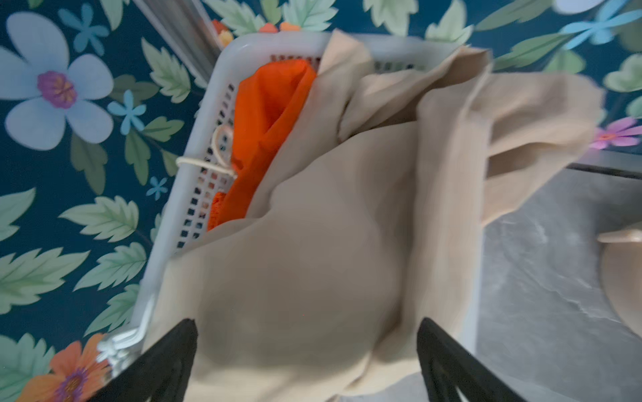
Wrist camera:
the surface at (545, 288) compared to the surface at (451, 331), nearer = surface at (451, 331)
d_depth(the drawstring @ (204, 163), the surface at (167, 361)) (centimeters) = 14.0
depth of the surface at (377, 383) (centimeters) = 11.1
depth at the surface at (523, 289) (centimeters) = 24.5
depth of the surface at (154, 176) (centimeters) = 27.2
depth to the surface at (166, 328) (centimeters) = 12.0
